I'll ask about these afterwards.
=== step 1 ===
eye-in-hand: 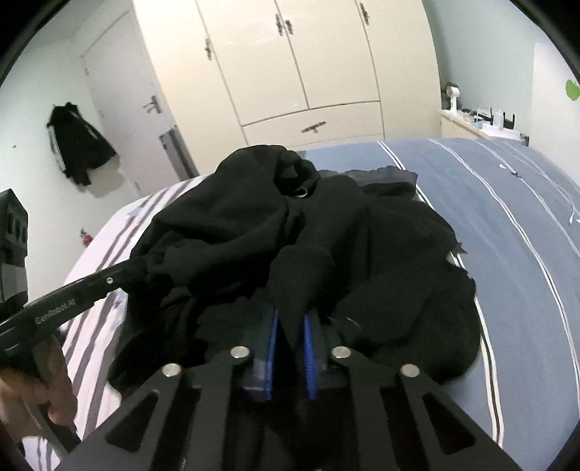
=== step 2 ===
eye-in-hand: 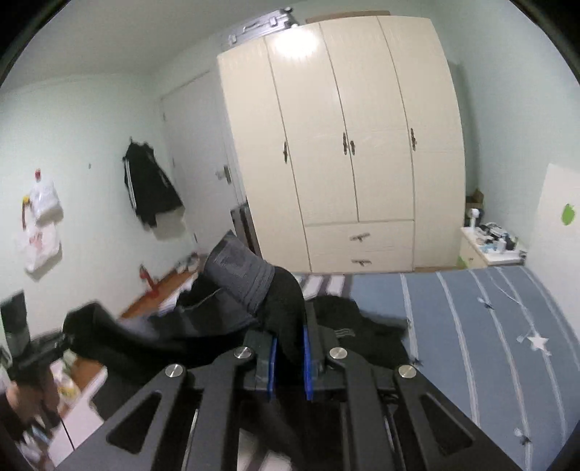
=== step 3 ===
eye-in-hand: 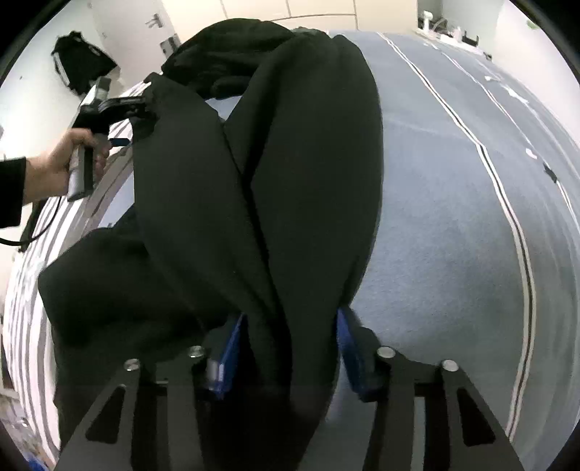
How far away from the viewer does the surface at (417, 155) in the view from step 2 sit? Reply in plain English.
From the lens, the surface at (417, 155) in the view from step 2 is about 117.2 cm away.
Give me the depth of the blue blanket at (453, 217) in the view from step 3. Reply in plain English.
The z-distance from the camera to the blue blanket at (453, 217) in the view from step 3 is 12.1 cm.
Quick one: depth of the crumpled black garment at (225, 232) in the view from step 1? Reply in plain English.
The camera is separated from the crumpled black garment at (225, 232) in the view from step 1 by 14.9 cm.
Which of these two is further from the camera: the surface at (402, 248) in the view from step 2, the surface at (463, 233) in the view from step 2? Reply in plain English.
Of the pair the surface at (402, 248) in the view from step 2 and the surface at (463, 233) in the view from step 2, the one farther out is the surface at (402, 248) in the view from step 2.
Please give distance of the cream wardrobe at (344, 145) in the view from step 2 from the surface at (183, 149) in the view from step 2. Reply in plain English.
The cream wardrobe at (344, 145) in the view from step 2 and the surface at (183, 149) in the view from step 2 sit about 194.4 cm from each other.
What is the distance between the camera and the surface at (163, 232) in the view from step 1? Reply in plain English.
The distance between the lens and the surface at (163, 232) in the view from step 1 is 15.1 cm.
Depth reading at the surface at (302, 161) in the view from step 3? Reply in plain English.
The surface at (302, 161) in the view from step 3 has a depth from the camera of 13.8 cm.
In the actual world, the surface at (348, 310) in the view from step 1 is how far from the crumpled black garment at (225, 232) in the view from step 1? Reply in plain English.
The distance of the surface at (348, 310) in the view from step 1 from the crumpled black garment at (225, 232) in the view from step 1 is about 9.5 cm.
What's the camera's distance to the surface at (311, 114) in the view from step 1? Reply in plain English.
The surface at (311, 114) in the view from step 1 is at a depth of 105.7 cm.
